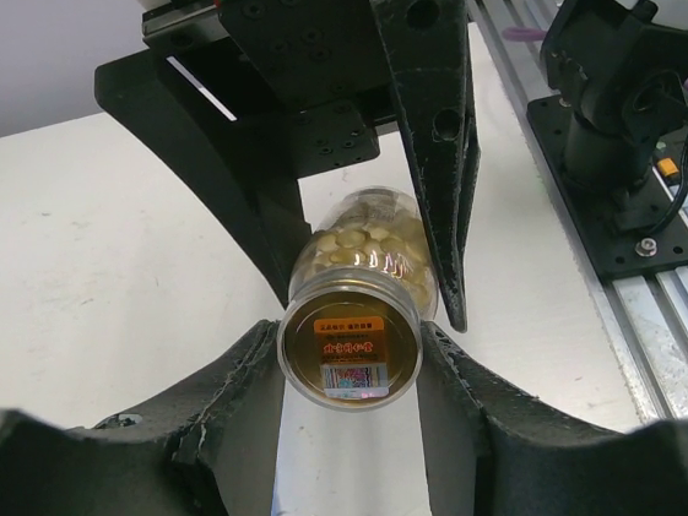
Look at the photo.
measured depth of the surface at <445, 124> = 14.0 centimetres
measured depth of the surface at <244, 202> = 15.9 centimetres
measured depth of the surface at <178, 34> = 13.6 centimetres
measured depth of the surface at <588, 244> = 35.2 centimetres
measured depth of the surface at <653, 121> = 29.1 centimetres
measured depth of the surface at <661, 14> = 25.4 centimetres
